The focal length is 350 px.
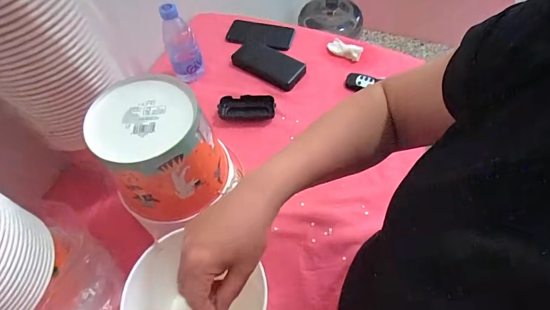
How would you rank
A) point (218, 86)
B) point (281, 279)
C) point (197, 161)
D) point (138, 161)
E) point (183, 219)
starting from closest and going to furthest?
point (138, 161)
point (197, 161)
point (183, 219)
point (281, 279)
point (218, 86)

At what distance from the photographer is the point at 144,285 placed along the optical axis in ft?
1.38

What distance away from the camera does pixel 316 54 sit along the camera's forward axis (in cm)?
76.7

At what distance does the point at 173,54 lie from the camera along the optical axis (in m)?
0.69

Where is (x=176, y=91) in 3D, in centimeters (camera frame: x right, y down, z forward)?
(-12.3, -7.9, 43.6)

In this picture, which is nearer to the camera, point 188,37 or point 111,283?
point 111,283

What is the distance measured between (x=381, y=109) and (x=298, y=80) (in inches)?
15.33

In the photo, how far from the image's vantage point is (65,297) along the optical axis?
18.01 inches

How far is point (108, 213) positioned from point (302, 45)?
51.7 cm

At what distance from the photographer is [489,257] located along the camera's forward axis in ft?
1.32

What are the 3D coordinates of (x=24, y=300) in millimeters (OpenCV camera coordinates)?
(-282, 164, 394)

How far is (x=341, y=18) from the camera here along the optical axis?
59.11 inches

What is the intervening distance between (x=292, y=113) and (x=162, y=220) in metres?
0.33

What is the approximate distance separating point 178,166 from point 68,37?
0.606 feet

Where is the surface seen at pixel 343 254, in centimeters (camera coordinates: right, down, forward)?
(10.4, 15.2, 53.8)

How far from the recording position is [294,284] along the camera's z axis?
0.52 meters

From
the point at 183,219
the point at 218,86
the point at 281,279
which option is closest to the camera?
the point at 183,219

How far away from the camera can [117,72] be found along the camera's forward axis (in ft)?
1.49

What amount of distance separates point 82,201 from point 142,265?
0.921 ft

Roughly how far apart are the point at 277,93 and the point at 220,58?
175 mm

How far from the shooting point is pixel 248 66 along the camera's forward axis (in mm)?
777

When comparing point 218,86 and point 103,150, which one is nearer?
point 103,150
